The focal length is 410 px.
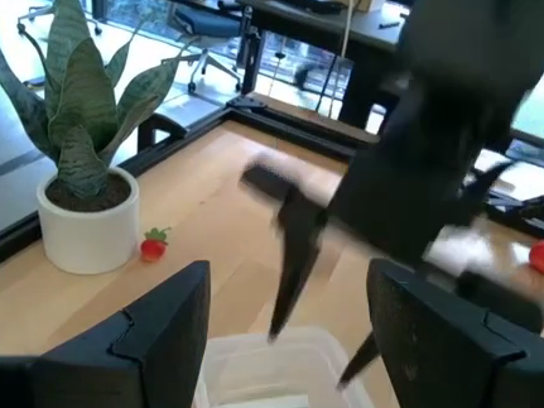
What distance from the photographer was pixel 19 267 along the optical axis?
391 mm

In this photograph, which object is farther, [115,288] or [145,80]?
[115,288]

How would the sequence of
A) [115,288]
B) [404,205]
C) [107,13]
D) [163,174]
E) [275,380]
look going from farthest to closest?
1. [107,13]
2. [163,174]
3. [115,288]
4. [275,380]
5. [404,205]

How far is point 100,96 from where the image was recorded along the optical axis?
12.00 inches

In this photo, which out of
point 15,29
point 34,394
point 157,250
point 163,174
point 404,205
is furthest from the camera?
point 15,29

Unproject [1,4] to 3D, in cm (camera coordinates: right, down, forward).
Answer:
(-254.2, -187.7, 370.0)

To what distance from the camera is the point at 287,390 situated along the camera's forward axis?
0.35 metres

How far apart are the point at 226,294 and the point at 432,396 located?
360 millimetres

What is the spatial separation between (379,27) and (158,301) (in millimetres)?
1113

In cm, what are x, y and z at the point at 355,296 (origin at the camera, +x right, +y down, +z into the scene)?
(9.4, 10.5, 46.8)

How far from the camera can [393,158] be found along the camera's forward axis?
0.21m

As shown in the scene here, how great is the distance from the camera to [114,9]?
12.686ft

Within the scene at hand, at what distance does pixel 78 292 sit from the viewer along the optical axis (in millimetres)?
384

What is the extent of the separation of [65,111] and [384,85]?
84.3 cm

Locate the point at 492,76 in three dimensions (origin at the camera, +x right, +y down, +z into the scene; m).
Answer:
(0.093, -0.054, 0.177)

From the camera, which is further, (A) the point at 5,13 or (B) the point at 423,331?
(A) the point at 5,13

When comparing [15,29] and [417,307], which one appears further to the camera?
[15,29]

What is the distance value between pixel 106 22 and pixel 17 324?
434.9 cm

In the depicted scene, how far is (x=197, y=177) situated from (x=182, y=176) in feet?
0.07

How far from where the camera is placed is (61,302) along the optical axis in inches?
14.56

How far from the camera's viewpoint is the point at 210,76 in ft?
11.40

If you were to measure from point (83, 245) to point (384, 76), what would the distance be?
83.0 centimetres

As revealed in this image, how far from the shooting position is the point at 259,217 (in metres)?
0.55
